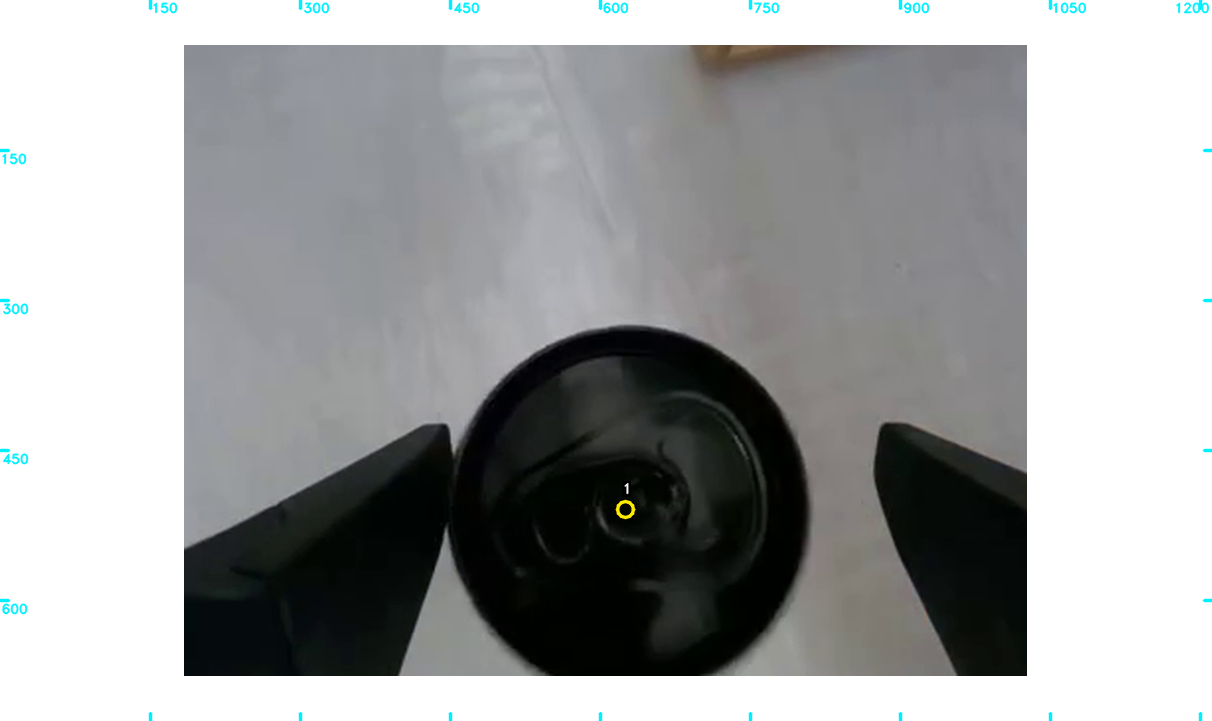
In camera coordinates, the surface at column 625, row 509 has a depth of 103 mm.
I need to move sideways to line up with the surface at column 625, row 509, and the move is 8 mm to the left.
